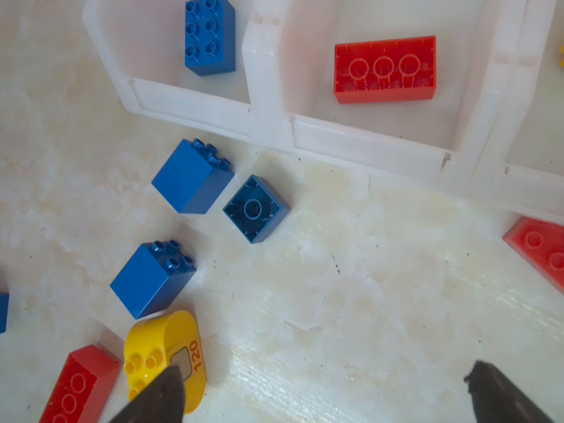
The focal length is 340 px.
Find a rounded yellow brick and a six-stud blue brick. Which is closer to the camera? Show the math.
Rounded yellow brick: at (163, 341), depth ≈ 22.0 cm
Six-stud blue brick: at (210, 12), depth ≈ 24.6 cm
Depths: 22.0 < 24.6
Answer: rounded yellow brick
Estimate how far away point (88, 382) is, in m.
0.249
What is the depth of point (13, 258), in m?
0.296
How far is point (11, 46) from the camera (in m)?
0.315
